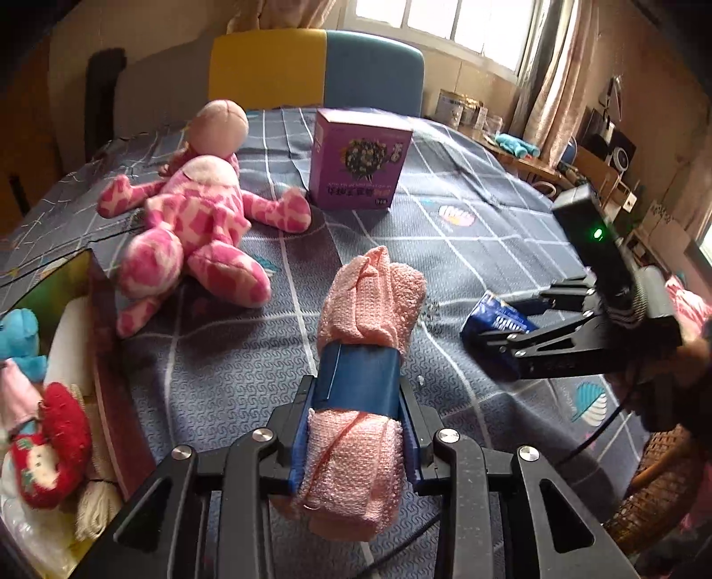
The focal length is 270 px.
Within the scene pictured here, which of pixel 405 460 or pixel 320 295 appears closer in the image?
pixel 405 460

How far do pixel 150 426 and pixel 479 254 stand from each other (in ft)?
1.251

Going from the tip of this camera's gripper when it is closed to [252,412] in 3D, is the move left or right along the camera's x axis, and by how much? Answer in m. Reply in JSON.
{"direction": "left", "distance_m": 0.062}

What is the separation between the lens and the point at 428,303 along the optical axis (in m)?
0.245

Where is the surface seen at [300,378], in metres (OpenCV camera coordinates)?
(-0.036, 0.045, 0.176)

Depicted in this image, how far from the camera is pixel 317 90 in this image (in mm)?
666

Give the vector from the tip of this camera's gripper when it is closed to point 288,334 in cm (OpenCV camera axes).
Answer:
(-4.8, -1.8, 6.6)

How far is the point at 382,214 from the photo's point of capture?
13.39 inches

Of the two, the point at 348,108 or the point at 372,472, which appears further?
the point at 348,108

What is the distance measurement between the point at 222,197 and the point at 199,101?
0.781 m

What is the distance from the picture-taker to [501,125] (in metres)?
1.086

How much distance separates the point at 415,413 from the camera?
9.0 cm

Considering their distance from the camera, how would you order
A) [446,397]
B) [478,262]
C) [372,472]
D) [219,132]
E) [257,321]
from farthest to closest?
[478,262] > [219,132] > [257,321] > [446,397] > [372,472]

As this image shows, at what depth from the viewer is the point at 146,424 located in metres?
0.133

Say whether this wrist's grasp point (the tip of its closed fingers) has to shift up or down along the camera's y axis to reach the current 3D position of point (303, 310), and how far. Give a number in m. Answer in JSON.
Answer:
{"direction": "up", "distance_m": 0.035}

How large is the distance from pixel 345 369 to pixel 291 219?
209 mm

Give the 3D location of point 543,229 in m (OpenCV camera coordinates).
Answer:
(0.375, -0.162, 0.430)

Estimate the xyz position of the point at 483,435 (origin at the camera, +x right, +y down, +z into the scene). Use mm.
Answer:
(89, 85, 159)

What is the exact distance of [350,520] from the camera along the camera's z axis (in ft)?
0.221

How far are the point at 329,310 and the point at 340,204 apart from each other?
24.1 centimetres

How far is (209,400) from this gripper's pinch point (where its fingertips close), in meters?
0.097

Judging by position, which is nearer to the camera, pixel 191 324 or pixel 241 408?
pixel 241 408

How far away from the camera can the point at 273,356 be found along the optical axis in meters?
0.183

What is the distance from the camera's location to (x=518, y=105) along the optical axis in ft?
3.457

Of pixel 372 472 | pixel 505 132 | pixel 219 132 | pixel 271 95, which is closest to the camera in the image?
pixel 372 472

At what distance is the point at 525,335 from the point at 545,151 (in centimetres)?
164.1

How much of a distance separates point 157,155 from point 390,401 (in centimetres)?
68.0
